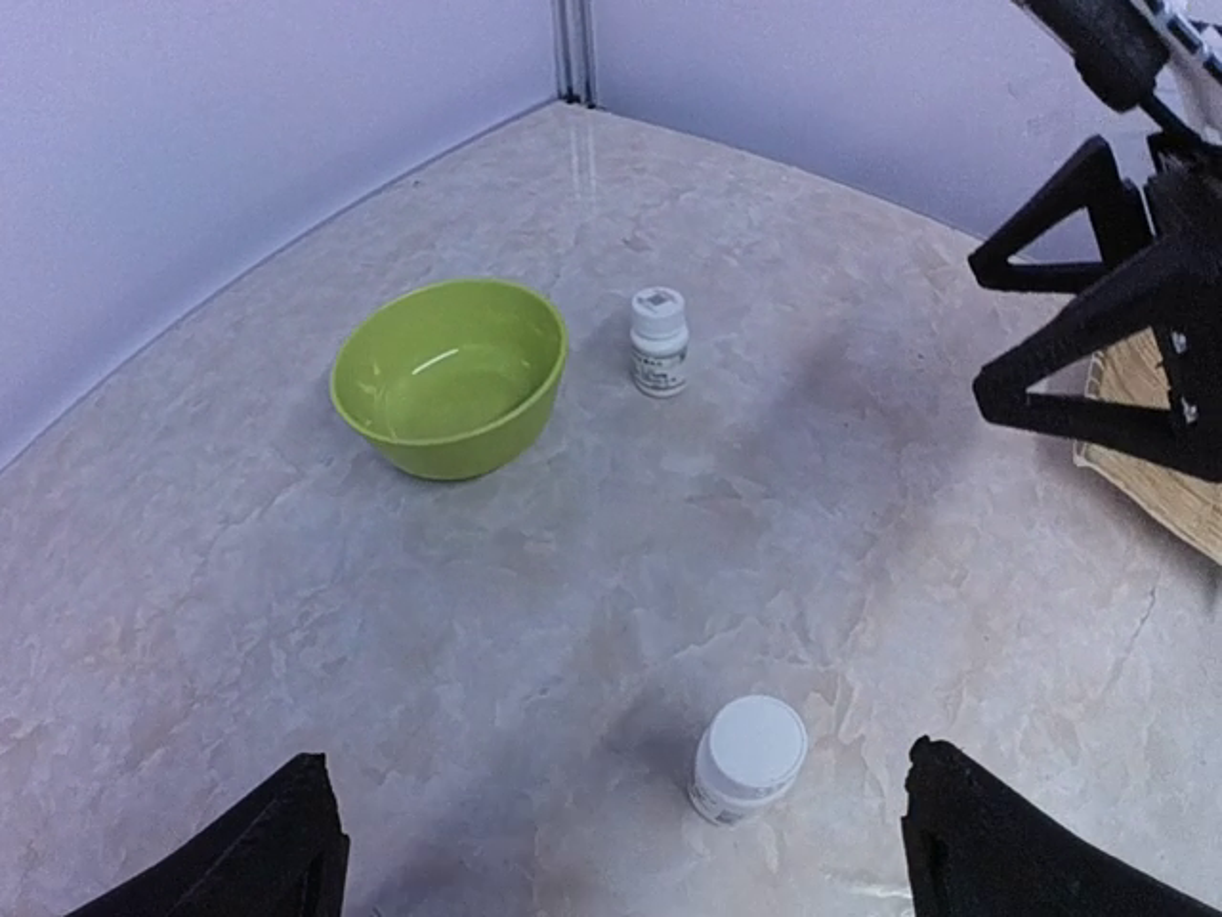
* **the small white bottle at (x=659, y=319) grasp width:** 27 millimetres
* **more distant of the lid at (x=757, y=734) / the bowl:** the bowl
* **est. length of the small white bottle at (x=659, y=319):** 55 millimetres
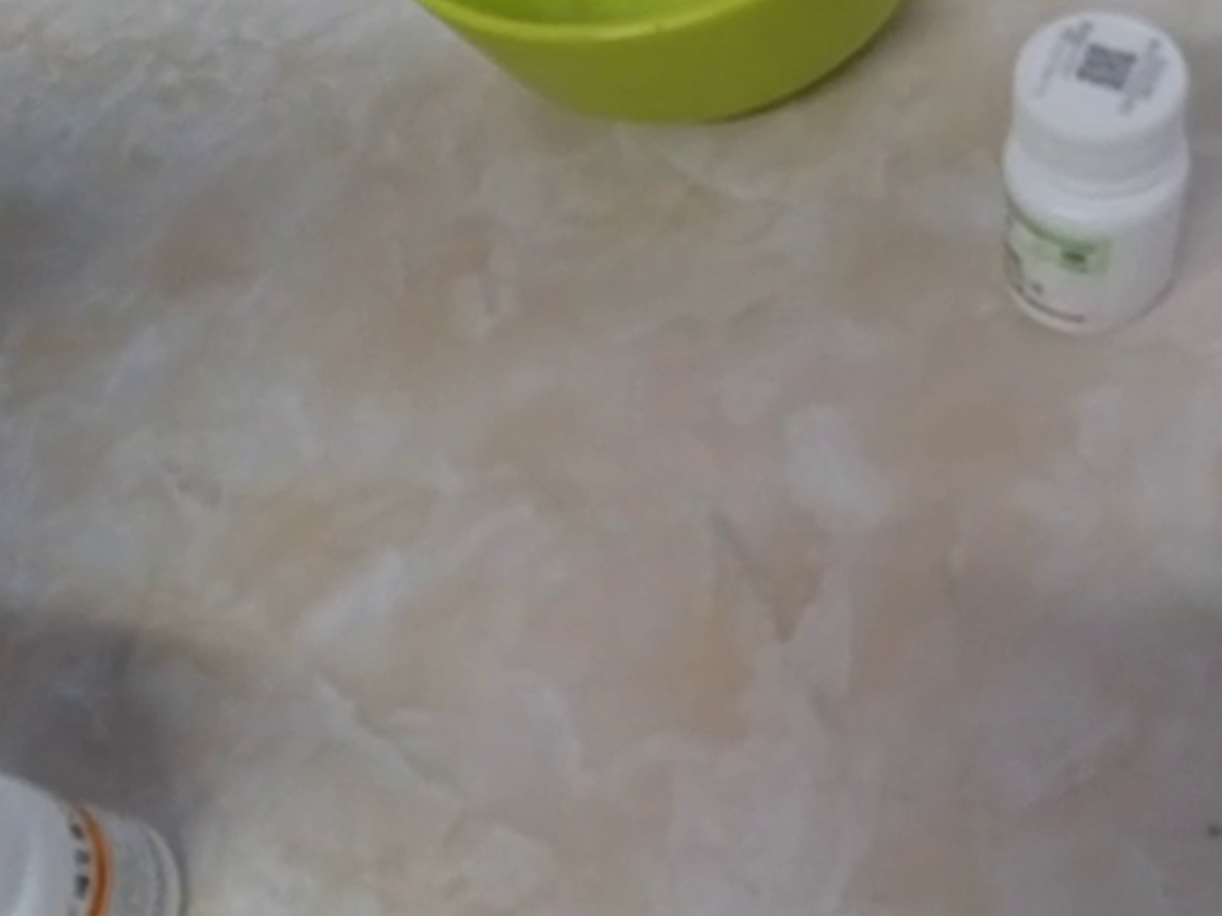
* **the white cap grasp width:** 24 millimetres
